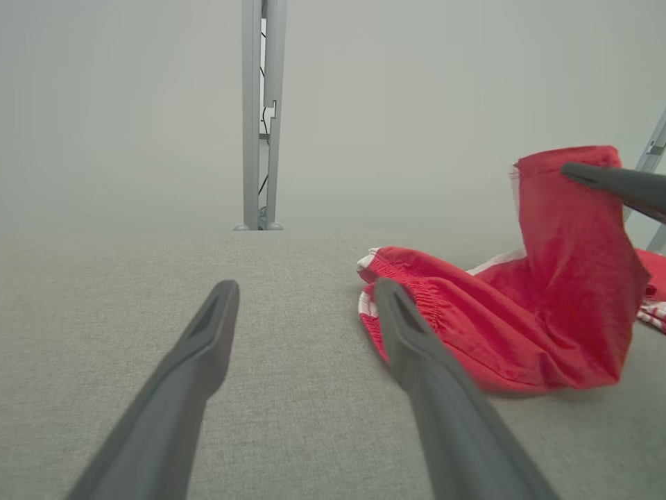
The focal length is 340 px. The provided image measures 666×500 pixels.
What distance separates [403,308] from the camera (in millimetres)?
91

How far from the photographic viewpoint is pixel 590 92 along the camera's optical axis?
31.10 inches

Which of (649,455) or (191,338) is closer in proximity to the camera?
(191,338)

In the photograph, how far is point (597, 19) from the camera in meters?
0.719

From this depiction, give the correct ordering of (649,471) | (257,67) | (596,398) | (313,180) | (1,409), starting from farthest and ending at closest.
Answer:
(313,180) > (257,67) > (596,398) > (649,471) > (1,409)

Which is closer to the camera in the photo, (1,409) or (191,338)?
(191,338)

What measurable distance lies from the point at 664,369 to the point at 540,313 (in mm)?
140

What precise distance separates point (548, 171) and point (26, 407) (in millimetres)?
393

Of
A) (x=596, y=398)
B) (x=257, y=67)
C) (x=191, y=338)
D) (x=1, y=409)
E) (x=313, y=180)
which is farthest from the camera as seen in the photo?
(x=313, y=180)

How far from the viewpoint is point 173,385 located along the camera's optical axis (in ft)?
0.210

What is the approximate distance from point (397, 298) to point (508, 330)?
0.658 ft

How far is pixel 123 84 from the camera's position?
0.577 meters

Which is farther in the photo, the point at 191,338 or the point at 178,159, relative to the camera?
the point at 178,159

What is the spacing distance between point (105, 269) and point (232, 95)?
1.425 ft

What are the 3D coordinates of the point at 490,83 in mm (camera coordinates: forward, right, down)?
(737, 325, -345)

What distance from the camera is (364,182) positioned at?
2.573 feet

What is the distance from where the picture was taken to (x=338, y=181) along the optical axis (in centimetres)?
77.0

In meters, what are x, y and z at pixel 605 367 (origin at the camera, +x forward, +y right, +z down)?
(0.243, 0.193, 0.083)

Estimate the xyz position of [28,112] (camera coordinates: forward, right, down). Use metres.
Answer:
(0.555, -0.529, -0.240)

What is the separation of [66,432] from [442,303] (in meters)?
0.268

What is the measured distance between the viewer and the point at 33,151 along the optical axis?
0.586 metres

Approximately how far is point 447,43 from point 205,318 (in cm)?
77.1

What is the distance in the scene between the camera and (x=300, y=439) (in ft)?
0.642
